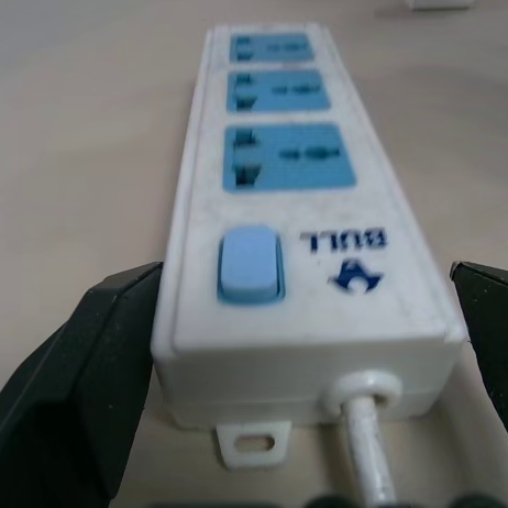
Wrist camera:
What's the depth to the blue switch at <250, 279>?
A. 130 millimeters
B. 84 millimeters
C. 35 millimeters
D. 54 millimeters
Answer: B
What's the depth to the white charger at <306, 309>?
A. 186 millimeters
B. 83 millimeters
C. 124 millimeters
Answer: B
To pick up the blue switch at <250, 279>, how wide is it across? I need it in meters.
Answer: 0.012 meters
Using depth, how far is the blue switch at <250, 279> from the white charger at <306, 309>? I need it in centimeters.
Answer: 1.2 centimeters
